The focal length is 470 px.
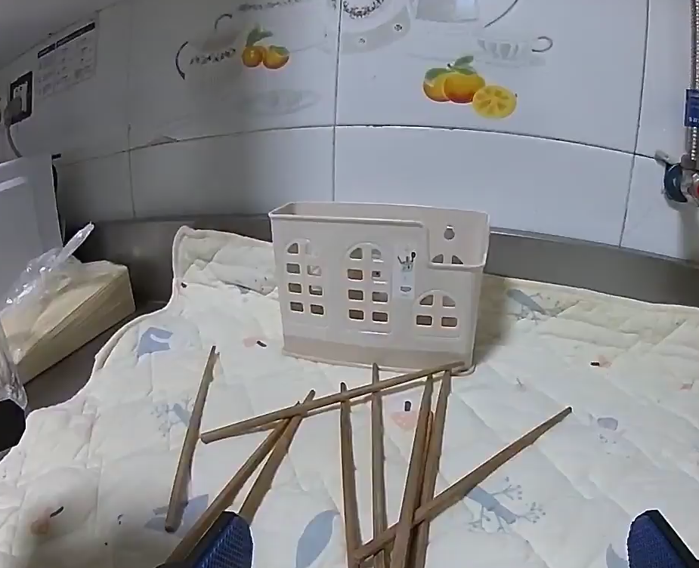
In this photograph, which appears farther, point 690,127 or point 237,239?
point 237,239

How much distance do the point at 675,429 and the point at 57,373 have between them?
661mm

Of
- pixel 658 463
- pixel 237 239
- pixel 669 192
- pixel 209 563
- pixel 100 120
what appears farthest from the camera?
pixel 100 120

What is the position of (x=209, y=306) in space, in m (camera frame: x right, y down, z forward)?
(-0.174, 0.022, 0.561)

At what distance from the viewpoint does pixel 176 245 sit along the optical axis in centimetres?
58.7

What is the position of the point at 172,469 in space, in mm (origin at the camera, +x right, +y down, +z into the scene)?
(-137, 129, 310)

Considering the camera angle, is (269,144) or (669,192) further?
(269,144)

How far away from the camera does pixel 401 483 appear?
11.31 inches

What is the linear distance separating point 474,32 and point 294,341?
1.236ft

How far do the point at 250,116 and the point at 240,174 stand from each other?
7.6 centimetres

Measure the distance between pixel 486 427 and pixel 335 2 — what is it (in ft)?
1.59

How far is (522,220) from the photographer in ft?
1.59

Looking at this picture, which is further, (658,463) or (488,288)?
(488,288)

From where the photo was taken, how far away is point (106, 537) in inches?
9.65

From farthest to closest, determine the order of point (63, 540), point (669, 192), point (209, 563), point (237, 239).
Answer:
point (237, 239), point (669, 192), point (63, 540), point (209, 563)

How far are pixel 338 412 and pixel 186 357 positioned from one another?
19.2 centimetres

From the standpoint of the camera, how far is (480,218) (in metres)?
0.41

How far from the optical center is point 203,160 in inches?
23.42

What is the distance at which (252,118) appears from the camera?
0.55 m

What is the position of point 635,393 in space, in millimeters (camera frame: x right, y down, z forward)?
(270, 95, 372)

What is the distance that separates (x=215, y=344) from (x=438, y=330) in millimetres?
242

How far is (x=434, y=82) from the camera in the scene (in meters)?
0.47

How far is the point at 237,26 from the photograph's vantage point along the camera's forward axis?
51.8 cm
